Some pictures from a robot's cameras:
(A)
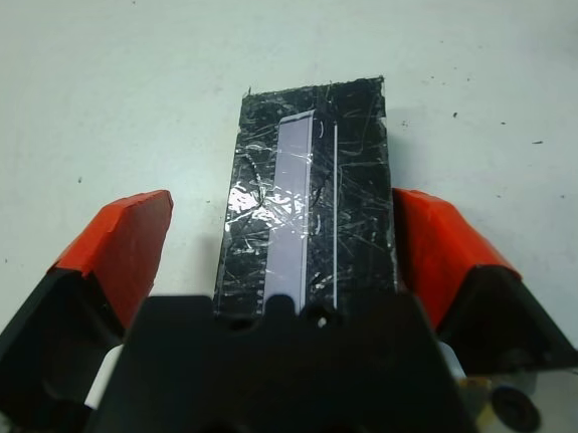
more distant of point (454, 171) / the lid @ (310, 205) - Point (454, 171)
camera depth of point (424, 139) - 149 millimeters
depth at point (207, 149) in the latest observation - 170 millimeters
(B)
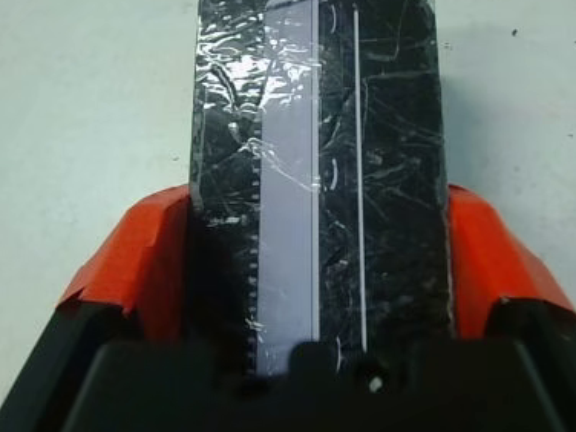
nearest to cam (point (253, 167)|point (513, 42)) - Point (253, 167)
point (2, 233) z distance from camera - 184 millimeters
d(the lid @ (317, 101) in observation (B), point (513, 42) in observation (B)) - 93 millimeters
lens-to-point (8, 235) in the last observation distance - 183 millimeters
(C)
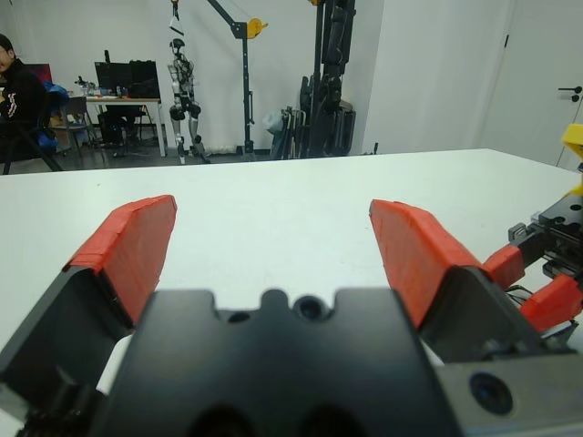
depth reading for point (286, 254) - 329 millimeters
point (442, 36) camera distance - 2401 millimeters
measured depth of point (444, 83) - 2588 millimeters
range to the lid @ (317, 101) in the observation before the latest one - 116 millimeters
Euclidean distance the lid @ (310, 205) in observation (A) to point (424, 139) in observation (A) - 79 millimeters
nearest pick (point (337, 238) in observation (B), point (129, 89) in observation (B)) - Point (337, 238) in observation (B)
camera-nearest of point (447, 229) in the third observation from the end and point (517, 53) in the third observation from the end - Point (447, 229) in the third observation from the end
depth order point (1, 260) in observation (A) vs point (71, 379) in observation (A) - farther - Point (1, 260) in observation (A)
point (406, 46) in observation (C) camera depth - 2424 millimeters
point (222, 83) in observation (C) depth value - 3163 millimeters
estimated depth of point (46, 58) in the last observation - 3213 millimeters
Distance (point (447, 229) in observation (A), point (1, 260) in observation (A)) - 229 millimeters
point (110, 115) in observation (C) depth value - 3265 millimeters
